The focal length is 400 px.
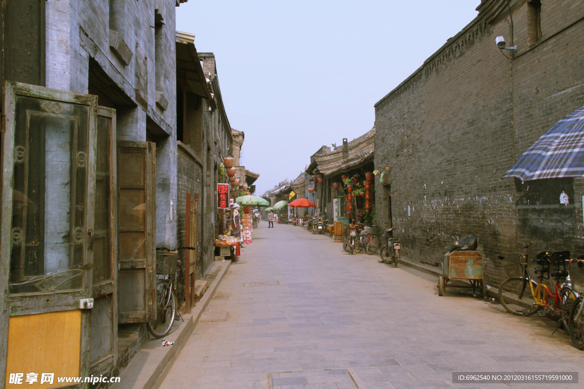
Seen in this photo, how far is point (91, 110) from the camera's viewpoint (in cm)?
294

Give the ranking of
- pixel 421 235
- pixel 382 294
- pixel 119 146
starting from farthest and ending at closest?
pixel 421 235 → pixel 382 294 → pixel 119 146

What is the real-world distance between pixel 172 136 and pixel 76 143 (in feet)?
13.2

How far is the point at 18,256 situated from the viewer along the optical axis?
272 centimetres

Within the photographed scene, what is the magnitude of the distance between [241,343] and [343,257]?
405 inches

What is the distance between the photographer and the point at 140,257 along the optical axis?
457 centimetres

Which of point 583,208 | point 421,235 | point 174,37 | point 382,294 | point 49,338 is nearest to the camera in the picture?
point 49,338

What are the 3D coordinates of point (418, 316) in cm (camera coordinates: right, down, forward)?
(212, 205, 679)

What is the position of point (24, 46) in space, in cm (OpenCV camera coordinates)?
(-193, -106, 291)

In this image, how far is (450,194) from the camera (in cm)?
1023

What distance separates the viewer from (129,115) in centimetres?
490

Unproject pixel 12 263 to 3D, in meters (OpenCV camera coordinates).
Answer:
(-1.86, 0.46, 2.69)

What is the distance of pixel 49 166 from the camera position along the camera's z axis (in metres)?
2.88

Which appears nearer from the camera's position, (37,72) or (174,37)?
(37,72)

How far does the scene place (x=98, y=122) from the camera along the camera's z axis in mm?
3270

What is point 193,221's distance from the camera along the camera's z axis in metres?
7.25

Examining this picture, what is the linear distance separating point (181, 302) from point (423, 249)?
7657mm

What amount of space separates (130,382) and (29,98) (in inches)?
105

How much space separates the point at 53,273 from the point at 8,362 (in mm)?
606

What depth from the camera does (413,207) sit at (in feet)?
42.2

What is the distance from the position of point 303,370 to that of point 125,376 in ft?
5.96

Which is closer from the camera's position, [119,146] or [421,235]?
[119,146]
